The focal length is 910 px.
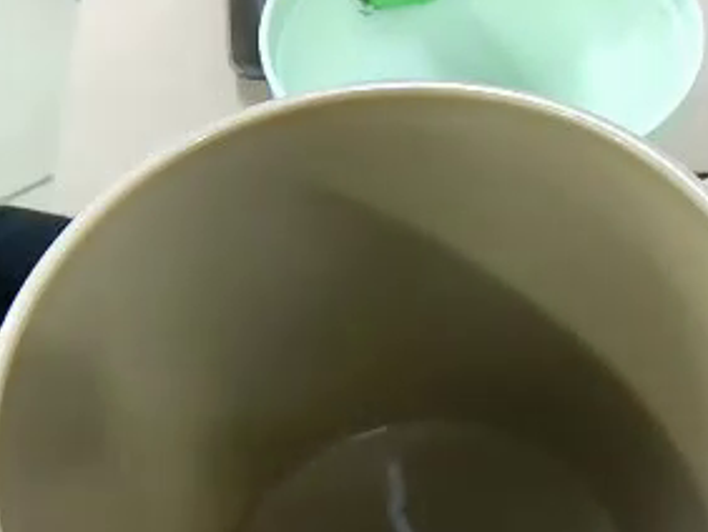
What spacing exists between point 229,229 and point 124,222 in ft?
0.057

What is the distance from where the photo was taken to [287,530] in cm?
16.2

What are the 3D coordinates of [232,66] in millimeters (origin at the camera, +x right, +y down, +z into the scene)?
(-90, -144, 650)

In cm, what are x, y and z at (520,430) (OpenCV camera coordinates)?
(3.0, 3.0, 16.2)

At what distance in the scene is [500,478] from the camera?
0.541ft

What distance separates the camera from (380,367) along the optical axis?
15.7 centimetres

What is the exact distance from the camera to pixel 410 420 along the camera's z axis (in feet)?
0.548

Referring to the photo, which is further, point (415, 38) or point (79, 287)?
point (415, 38)

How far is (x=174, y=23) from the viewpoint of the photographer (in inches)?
28.24

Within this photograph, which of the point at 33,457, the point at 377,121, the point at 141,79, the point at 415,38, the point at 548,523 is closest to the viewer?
the point at 33,457

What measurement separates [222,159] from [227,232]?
0.47 inches

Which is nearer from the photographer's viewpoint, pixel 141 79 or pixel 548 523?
pixel 548 523

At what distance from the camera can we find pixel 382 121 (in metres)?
0.123

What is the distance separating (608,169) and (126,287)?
0.214ft

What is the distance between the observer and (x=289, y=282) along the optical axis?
0.459 ft

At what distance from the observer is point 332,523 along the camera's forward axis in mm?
166

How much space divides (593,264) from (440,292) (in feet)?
0.093

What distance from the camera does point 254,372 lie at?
147 mm

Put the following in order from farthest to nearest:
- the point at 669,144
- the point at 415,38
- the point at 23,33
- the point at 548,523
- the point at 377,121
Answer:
the point at 23,33, the point at 669,144, the point at 415,38, the point at 548,523, the point at 377,121

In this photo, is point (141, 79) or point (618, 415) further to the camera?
point (141, 79)

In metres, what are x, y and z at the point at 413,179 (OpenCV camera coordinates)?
(0.008, -0.012, 0.130)

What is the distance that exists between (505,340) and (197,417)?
52 mm
